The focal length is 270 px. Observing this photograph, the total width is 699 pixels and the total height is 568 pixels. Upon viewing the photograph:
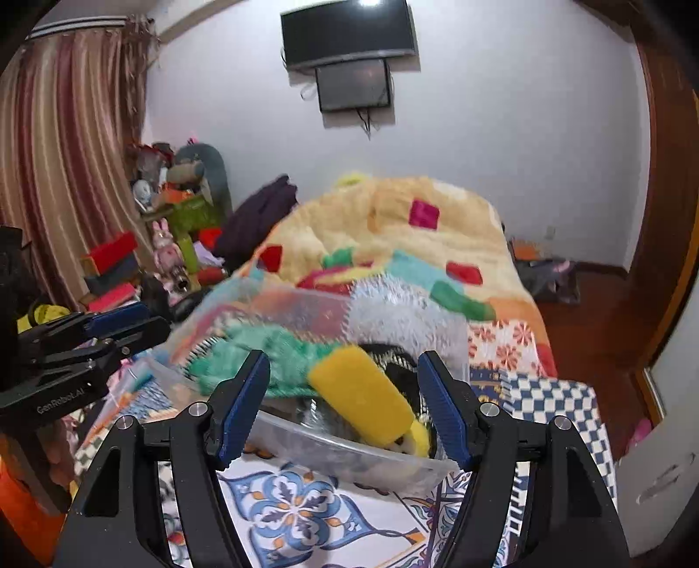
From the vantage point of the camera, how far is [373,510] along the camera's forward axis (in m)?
0.151

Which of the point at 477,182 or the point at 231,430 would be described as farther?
the point at 477,182

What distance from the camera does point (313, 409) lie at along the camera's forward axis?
182 mm

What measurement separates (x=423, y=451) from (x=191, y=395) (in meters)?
0.182

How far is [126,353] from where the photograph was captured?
0.401 ft

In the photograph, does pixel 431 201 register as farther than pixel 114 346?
Yes

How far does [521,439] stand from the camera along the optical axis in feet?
0.200

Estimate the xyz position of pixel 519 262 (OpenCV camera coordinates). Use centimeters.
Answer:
(93.4, -14.5, 119.3)

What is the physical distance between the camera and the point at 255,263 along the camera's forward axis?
757 millimetres

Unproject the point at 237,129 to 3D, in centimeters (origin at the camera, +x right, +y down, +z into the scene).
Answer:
(-69.6, -107.6, 148.1)

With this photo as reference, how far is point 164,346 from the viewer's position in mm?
205

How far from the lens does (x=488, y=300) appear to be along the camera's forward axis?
461mm

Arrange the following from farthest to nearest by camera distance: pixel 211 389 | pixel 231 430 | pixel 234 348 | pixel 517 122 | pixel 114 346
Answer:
pixel 517 122 → pixel 234 348 → pixel 211 389 → pixel 114 346 → pixel 231 430

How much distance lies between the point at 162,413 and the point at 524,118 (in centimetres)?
184.6

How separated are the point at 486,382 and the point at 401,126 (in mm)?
1462

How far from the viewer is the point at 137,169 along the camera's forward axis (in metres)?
1.508

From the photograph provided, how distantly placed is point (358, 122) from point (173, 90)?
4.962 feet

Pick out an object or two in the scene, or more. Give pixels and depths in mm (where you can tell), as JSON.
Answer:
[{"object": "yellow sponge", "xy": [360, 400], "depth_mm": 142}, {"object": "green knitted cloth", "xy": [295, 361], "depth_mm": 181}, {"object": "TV", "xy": [349, 34]}]
